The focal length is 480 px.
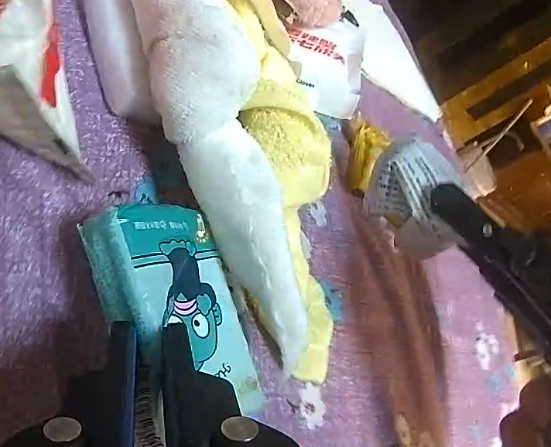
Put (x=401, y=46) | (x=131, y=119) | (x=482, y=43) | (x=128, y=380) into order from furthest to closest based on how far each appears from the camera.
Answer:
(x=482, y=43) > (x=401, y=46) > (x=131, y=119) > (x=128, y=380)

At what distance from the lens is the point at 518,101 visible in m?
2.047

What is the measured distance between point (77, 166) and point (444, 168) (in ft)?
0.678

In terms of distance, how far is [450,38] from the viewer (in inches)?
81.28

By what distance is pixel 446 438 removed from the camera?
28.7cm

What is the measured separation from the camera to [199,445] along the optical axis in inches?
3.13

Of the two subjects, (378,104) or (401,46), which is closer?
(378,104)

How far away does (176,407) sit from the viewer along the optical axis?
0.088 m

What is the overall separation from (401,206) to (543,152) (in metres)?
2.747

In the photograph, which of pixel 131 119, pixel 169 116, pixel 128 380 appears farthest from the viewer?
pixel 131 119

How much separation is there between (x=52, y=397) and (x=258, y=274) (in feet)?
0.264

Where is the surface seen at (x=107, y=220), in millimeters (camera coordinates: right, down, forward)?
(-48, -1, 131)

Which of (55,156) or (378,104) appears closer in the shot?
(55,156)

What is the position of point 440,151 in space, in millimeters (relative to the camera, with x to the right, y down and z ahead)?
(182, -76, 493)

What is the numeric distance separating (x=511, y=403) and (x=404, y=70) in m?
0.362

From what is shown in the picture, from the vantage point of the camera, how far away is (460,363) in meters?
0.336

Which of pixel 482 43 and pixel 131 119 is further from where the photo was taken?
pixel 482 43

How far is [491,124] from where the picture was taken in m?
2.167

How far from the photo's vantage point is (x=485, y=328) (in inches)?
16.07

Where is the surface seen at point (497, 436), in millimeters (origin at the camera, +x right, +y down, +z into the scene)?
(207, 179, 359)

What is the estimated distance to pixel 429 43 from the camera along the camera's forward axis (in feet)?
7.043

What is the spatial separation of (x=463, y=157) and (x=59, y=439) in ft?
8.065
